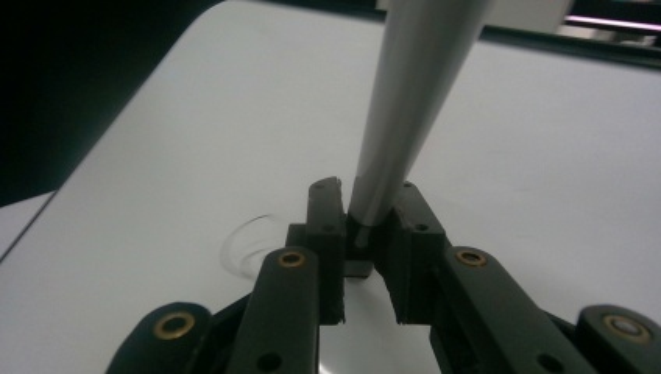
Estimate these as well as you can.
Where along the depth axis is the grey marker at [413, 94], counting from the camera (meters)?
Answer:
0.051
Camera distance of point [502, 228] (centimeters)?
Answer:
11.6
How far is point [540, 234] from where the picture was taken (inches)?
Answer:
4.4
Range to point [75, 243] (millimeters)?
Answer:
187
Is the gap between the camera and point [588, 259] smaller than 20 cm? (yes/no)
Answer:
yes
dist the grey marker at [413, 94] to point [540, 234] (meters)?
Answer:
0.088
